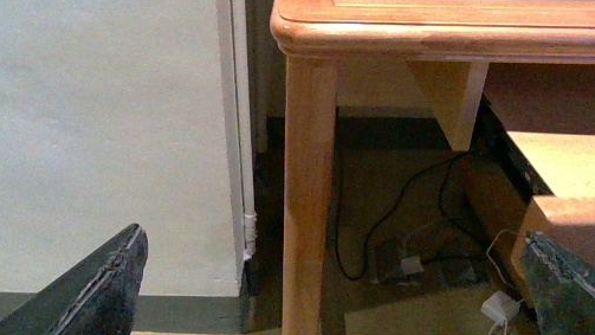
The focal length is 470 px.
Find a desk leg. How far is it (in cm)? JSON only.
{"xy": [311, 77], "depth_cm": 33.6}
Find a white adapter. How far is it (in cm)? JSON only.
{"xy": [500, 308], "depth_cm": 100.0}
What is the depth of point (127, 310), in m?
0.090
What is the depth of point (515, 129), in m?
0.327
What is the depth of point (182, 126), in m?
0.699
